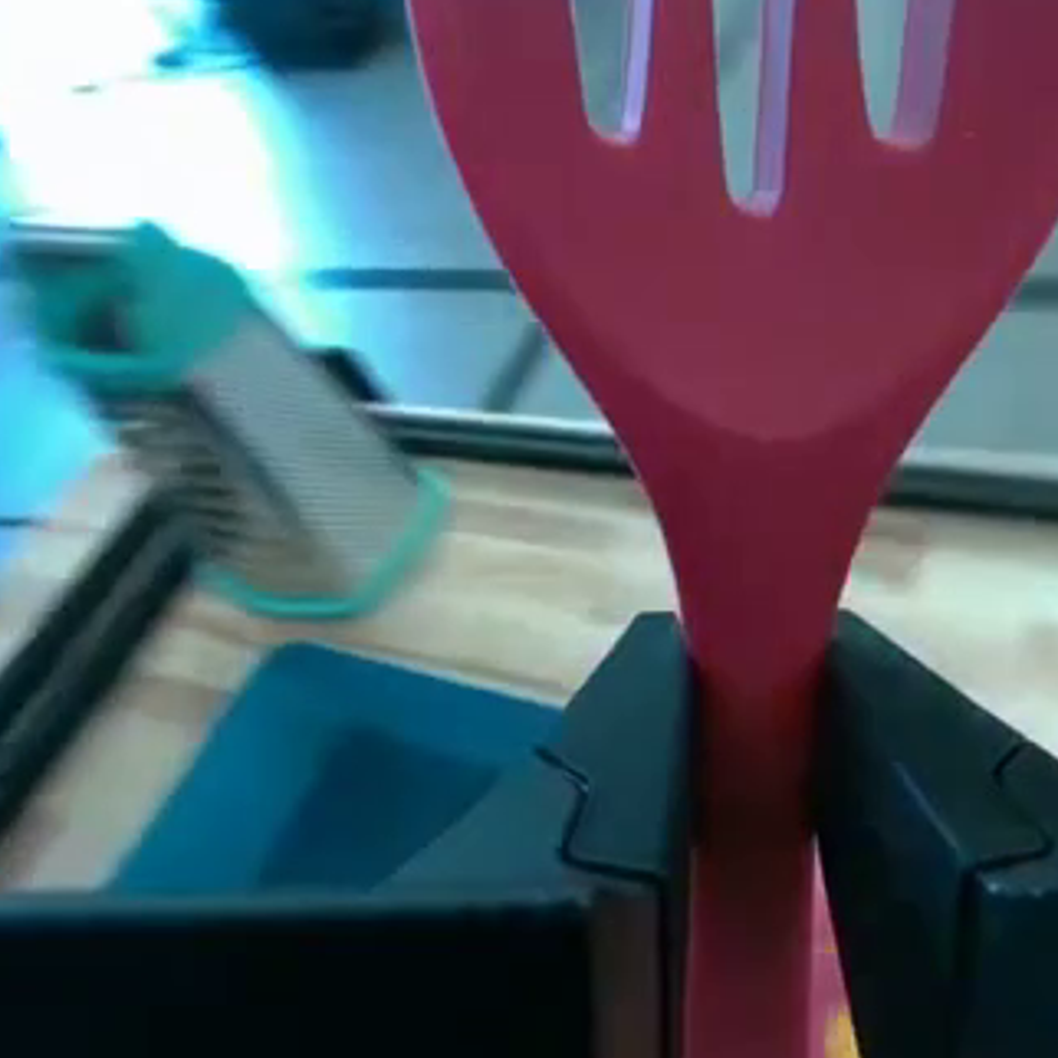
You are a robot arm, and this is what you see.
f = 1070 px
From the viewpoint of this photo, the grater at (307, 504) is 58.4cm away.
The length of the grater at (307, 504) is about 26.0cm.
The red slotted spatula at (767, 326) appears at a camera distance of 8.9cm.
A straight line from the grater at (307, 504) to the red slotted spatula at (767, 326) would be 53.5cm long.
